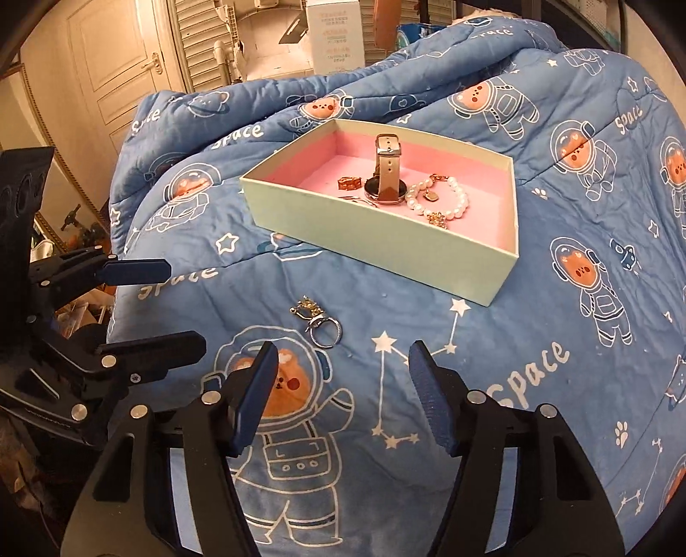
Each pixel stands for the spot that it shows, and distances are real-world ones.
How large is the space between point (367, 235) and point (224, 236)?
127 millimetres

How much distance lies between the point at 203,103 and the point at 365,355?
0.350m

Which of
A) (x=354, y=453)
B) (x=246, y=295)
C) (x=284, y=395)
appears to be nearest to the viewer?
(x=354, y=453)

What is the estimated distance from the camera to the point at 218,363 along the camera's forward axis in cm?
14.0

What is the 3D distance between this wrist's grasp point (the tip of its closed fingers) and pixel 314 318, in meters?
0.037

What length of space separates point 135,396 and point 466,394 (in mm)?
184

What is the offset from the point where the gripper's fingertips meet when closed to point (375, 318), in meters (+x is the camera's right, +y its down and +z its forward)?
(0.019, -0.011, 0.029)

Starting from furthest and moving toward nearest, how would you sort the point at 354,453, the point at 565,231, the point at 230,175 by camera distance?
the point at 230,175
the point at 565,231
the point at 354,453

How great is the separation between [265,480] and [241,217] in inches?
8.24

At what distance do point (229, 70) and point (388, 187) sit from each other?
126.7 centimetres

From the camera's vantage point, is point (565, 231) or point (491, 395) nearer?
point (491, 395)

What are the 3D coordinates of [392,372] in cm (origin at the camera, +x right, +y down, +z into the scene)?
(2.7, 5.3, 13.6)

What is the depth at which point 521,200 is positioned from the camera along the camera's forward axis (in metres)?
0.229

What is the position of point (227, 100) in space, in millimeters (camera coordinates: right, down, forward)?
(-151, -232, 265)

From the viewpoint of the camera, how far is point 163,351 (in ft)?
0.303

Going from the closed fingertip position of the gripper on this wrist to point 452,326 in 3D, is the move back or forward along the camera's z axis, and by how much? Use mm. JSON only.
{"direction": "forward", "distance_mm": 21}

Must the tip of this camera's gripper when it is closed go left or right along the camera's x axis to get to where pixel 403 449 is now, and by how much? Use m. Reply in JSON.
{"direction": "right", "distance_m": 0.029}

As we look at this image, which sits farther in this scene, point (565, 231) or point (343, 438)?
point (565, 231)

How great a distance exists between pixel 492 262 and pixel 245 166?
0.273 m

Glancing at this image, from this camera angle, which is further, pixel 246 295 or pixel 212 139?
pixel 212 139

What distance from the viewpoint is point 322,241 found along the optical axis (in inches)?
7.58

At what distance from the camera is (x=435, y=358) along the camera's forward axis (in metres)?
0.138

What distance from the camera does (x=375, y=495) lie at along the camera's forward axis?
0.092m

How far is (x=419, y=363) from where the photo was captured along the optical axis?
100 mm

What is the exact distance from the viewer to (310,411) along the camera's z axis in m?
0.123

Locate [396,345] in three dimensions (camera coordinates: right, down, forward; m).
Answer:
(0.031, 0.040, 0.146)

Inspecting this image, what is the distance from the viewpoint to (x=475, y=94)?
234 mm
